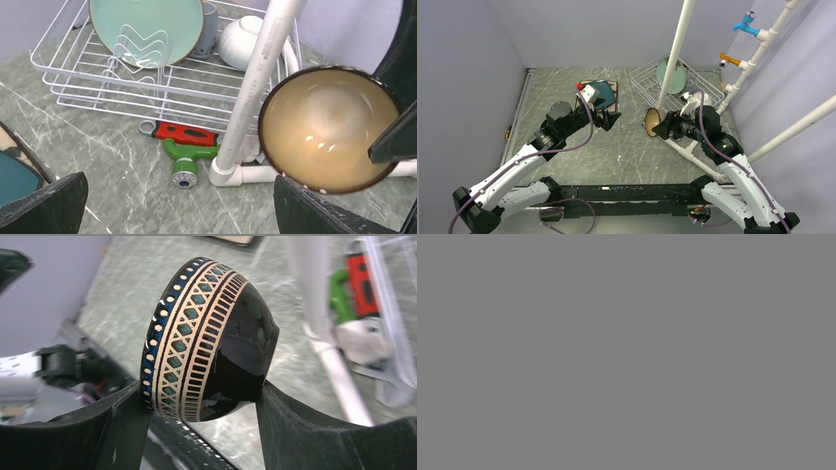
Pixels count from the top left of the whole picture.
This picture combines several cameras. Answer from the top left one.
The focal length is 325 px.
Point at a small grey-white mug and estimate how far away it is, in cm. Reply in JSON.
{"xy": [209, 30], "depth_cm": 59.9}
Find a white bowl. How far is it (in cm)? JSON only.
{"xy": [243, 41], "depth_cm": 59.9}
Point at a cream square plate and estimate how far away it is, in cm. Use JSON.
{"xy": [7, 138], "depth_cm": 48.3}
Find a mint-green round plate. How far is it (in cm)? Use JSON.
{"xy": [144, 11], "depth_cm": 56.9}
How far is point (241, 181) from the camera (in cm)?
48.4
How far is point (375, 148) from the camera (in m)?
0.236
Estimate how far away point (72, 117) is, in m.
0.545
